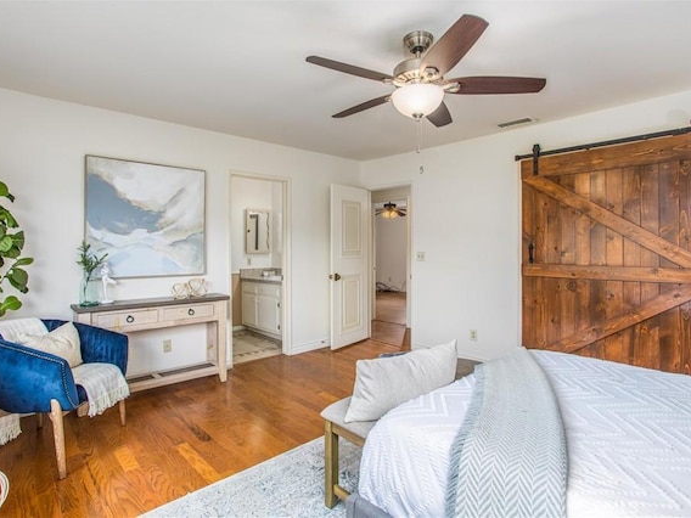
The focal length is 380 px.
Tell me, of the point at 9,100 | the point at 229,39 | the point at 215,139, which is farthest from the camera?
the point at 215,139

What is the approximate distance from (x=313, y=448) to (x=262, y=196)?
4.28 meters

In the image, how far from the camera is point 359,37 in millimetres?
2058

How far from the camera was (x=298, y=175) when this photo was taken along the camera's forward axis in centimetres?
453

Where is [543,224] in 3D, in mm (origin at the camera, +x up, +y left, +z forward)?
(316, -1801, 3516)

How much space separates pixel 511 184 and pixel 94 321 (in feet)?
12.6

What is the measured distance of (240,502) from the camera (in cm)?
185

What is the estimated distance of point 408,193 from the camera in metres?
5.64

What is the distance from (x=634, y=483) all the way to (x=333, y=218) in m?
3.90

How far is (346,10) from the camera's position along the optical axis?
182cm

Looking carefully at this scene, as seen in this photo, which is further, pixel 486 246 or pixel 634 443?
pixel 486 246

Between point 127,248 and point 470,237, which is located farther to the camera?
point 470,237

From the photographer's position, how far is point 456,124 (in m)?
3.58

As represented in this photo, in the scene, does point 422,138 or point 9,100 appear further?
point 422,138

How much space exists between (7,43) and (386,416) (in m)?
2.79

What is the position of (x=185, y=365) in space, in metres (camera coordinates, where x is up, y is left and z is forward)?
(-1.03, 1.56, 3.71)

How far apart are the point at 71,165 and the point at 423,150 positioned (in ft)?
11.4

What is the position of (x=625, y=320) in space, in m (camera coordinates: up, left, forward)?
(-0.49, -2.22, 3.07)

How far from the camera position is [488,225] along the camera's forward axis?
399cm

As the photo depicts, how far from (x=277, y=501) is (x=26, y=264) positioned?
219 centimetres

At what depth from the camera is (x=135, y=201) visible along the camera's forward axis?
3.34 metres

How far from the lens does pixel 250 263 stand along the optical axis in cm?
582

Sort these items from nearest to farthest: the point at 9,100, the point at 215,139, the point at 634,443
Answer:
the point at 634,443 < the point at 9,100 < the point at 215,139
